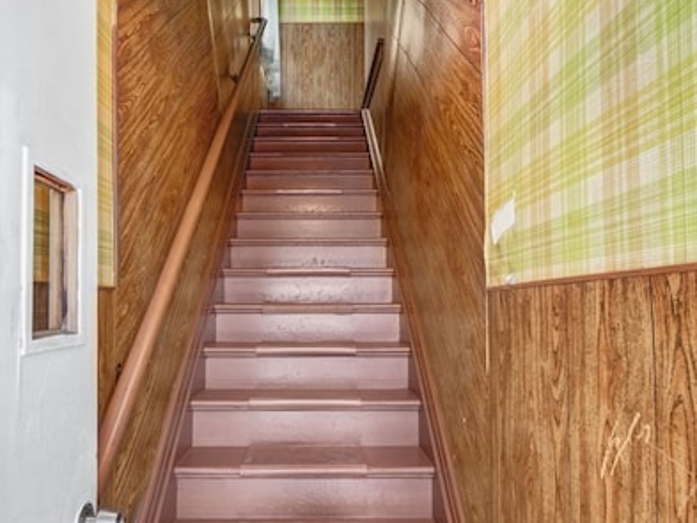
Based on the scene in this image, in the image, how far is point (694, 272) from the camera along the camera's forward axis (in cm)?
66

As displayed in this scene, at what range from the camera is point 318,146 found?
13.7 feet

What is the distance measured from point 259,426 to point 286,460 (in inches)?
8.8

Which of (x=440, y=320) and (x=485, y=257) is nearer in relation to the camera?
(x=485, y=257)

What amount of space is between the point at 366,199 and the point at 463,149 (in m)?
1.89

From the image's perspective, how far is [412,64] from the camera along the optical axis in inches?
102

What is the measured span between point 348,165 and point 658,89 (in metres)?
3.28

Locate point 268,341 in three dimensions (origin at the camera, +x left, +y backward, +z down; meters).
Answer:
(0.38, -2.40, 0.38)

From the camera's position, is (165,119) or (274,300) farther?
(274,300)

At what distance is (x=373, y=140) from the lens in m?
4.04

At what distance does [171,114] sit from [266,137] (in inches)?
100

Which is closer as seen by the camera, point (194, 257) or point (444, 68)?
point (444, 68)

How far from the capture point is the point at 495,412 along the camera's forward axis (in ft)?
4.17

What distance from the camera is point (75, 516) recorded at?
738 millimetres

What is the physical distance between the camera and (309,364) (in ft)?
7.31

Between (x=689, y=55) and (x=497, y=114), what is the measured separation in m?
0.64

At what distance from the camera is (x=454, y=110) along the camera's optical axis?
168cm

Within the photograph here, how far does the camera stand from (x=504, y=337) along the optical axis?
4.01 ft

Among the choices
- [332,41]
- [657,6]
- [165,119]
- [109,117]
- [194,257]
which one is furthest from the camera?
[332,41]

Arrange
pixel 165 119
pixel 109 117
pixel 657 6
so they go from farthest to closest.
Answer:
pixel 165 119 > pixel 109 117 > pixel 657 6

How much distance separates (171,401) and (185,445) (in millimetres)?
202

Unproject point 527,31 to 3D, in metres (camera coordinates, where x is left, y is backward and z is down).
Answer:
(-0.36, -1.13, -0.47)

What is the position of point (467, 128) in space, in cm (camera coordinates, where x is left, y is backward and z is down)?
(-33, -153, -37)
